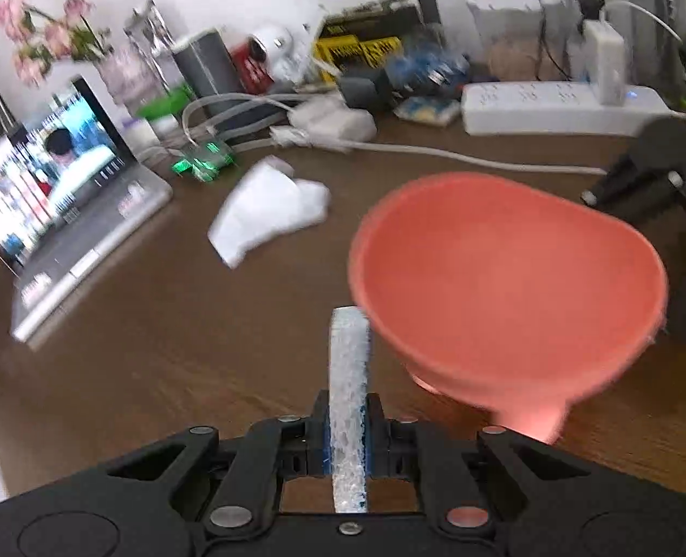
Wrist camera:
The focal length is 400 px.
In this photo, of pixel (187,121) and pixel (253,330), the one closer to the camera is pixel (253,330).
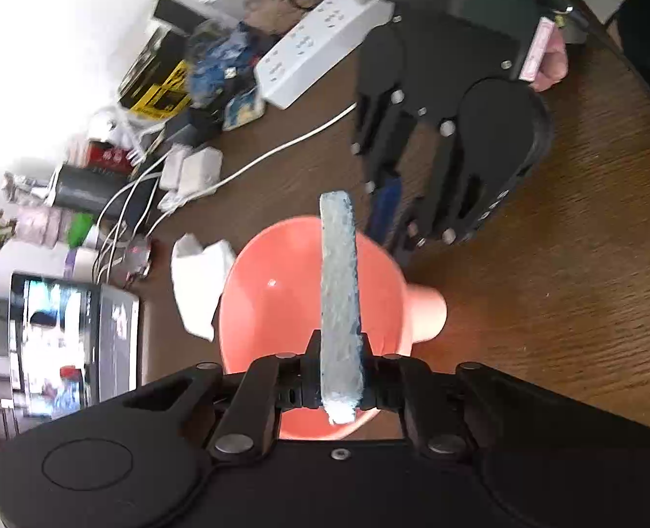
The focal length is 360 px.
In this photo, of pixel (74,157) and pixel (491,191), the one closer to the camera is pixel (491,191).
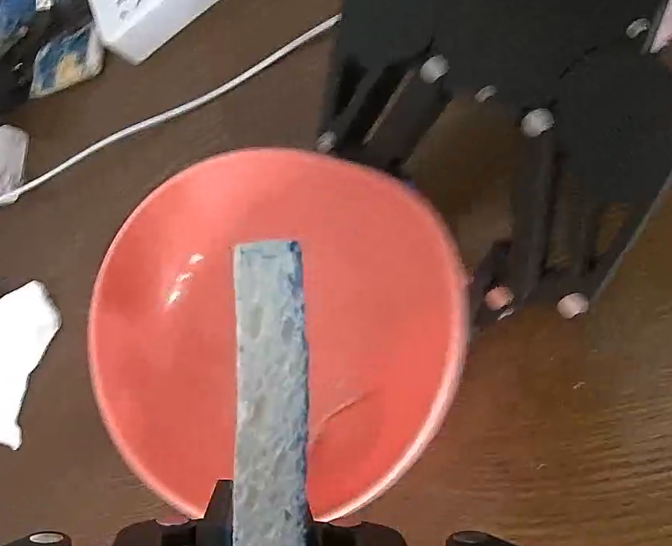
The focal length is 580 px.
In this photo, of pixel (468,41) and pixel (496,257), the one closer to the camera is pixel (468,41).
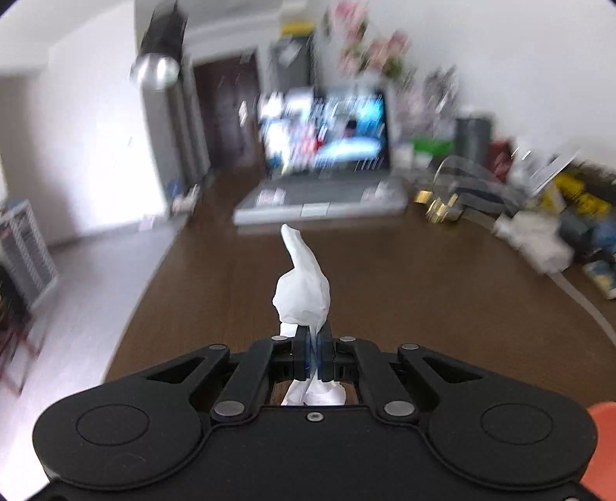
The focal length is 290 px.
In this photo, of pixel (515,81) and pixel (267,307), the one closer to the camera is pixel (267,307).
